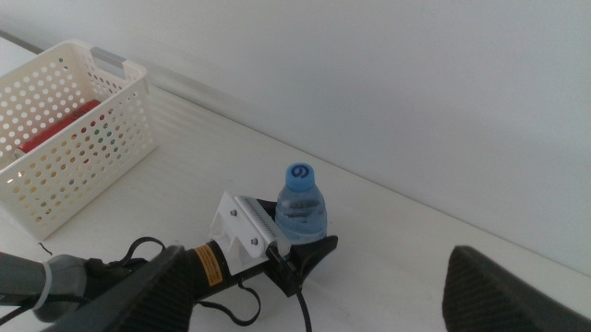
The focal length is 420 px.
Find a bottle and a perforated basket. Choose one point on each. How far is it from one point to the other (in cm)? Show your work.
Bottle: at (300, 210), depth ~ 45.2 cm
Perforated basket: at (58, 176), depth ~ 55.7 cm
Offset across the image ~ 32.1 cm
Depth offset = 55.7 - 45.2 = 10.5 cm
Distance = sqrt(offset across the image**2 + depth offset**2) = sqrt(32.1**2 + 10.5**2) = 33.8 cm
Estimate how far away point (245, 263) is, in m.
0.445
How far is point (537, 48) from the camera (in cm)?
39.5
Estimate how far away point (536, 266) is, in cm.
56.3
